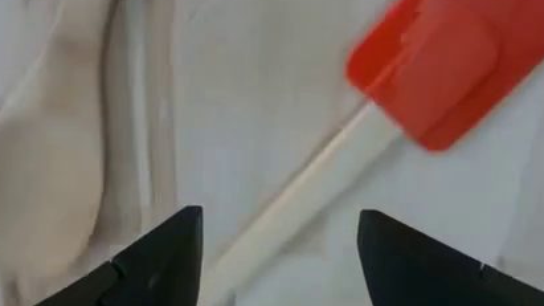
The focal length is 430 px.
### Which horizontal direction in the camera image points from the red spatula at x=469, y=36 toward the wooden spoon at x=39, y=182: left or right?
left

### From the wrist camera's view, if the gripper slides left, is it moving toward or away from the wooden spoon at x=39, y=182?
toward

